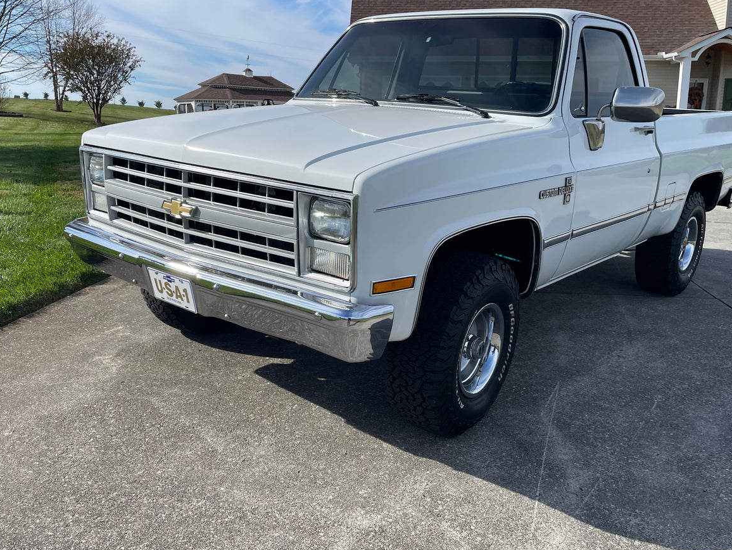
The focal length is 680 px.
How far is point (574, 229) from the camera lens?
12.5 ft

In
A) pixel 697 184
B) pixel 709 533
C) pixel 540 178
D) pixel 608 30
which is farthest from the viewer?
pixel 697 184

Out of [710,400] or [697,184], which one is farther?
[697,184]

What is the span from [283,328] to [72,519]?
1.08m

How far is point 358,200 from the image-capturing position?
2508 millimetres

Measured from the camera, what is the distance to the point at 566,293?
5.78 meters

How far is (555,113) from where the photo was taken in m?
3.67

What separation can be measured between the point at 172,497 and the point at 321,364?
4.89 ft

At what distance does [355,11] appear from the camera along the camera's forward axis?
74.0ft

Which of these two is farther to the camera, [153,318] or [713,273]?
[713,273]

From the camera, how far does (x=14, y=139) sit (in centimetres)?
2197

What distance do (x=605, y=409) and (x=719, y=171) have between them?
325 centimetres

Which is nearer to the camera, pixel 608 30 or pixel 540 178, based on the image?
pixel 540 178

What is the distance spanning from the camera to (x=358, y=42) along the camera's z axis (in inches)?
178

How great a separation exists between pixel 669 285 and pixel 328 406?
134 inches

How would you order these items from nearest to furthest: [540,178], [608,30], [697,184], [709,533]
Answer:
[709,533] → [540,178] → [608,30] → [697,184]

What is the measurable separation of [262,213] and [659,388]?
8.30 ft

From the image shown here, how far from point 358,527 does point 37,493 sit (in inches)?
51.8

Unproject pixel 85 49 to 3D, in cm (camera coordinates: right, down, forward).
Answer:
(-1469, -1183, 3475)

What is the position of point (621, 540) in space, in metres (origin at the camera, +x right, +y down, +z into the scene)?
(0.96, 1.00, 2.60)

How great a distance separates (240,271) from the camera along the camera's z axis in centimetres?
291

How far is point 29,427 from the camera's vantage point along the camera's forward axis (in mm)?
3237

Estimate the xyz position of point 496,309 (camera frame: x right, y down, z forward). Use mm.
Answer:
(644, 169, 3356)
